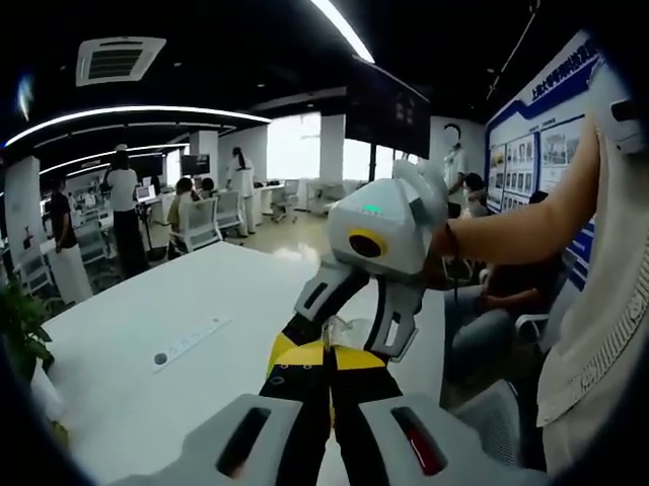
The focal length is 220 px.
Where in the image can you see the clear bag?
[341, 329]

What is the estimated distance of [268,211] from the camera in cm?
482.4

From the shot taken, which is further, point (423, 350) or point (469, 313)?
point (469, 313)

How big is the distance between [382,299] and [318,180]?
5142mm

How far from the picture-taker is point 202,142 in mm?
5193

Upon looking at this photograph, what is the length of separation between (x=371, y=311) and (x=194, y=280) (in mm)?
681

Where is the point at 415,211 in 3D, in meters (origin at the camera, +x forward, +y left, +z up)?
(0.137, -0.059, 0.022)

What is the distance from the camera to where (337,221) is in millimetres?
144

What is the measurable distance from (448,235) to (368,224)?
0.152m

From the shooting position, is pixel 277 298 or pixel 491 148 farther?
pixel 491 148

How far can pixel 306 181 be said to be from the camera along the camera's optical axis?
4.956m

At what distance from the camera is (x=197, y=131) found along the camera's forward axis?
498.3 cm

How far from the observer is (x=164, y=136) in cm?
459.6

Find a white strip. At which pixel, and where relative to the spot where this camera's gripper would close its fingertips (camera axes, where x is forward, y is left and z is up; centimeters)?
[187,344], offset (29.8, 36.5, -21.4)

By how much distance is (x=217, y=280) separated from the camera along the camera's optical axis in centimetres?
74.8

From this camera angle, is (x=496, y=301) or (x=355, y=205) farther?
(x=496, y=301)

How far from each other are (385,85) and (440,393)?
1035 millimetres

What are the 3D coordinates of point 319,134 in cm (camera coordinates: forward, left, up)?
(479.9, 21.9, 267.7)

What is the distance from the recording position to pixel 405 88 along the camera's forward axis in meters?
0.759
